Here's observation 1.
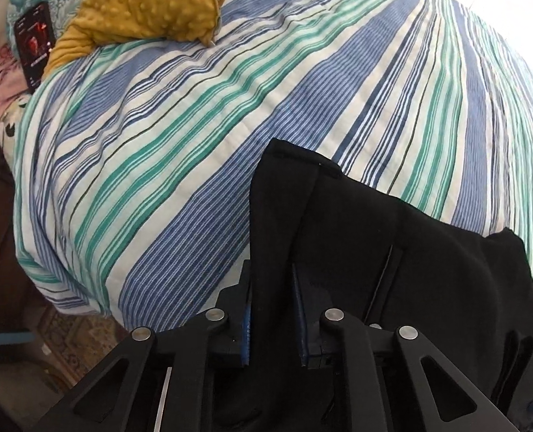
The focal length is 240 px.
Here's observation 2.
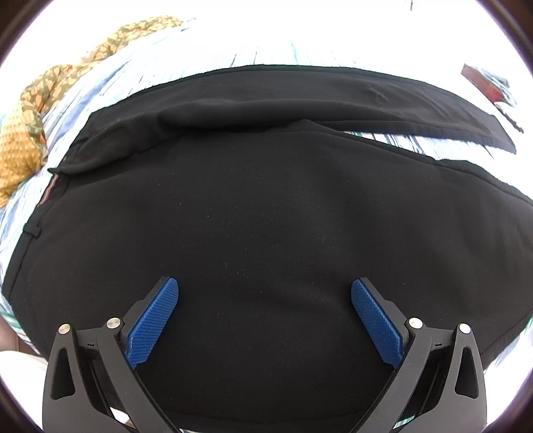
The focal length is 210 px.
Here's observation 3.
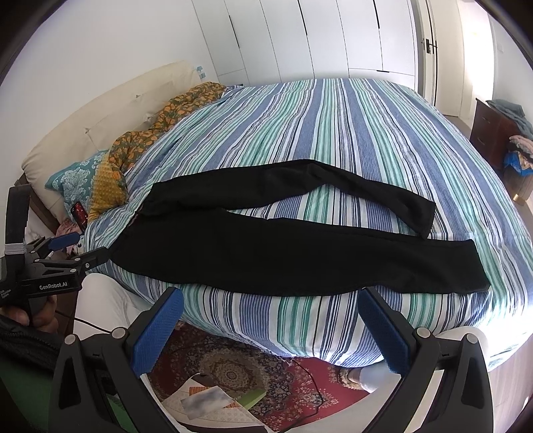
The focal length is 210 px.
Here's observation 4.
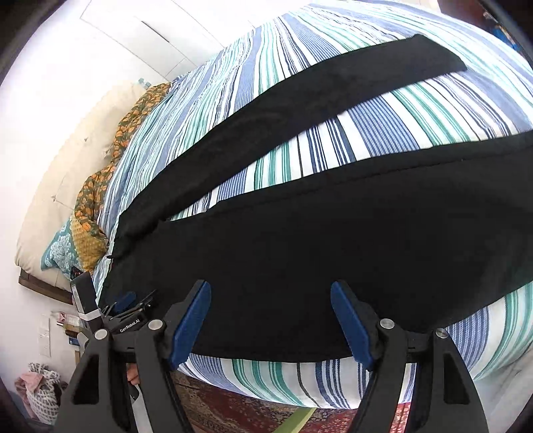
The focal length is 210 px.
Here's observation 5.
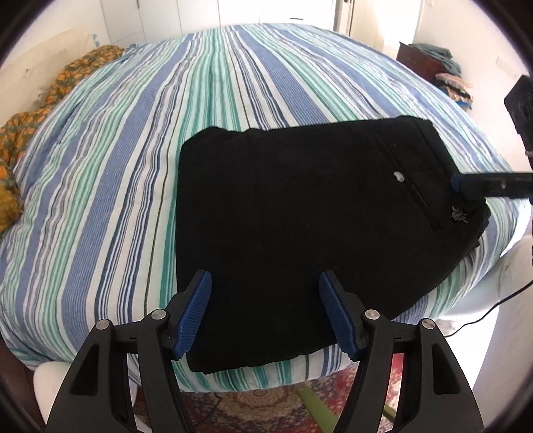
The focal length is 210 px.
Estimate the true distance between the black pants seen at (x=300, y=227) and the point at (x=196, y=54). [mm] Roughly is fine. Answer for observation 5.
778 mm
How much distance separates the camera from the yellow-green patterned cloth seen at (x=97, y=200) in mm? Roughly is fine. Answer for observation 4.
715 mm
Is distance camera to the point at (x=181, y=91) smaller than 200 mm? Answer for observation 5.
no
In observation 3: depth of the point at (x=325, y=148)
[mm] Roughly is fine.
600 mm
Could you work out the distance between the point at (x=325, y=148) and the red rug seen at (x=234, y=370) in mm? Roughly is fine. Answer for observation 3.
867 mm
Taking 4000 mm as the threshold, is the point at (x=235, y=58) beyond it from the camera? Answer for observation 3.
no
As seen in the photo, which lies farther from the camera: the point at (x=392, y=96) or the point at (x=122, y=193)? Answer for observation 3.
the point at (x=392, y=96)
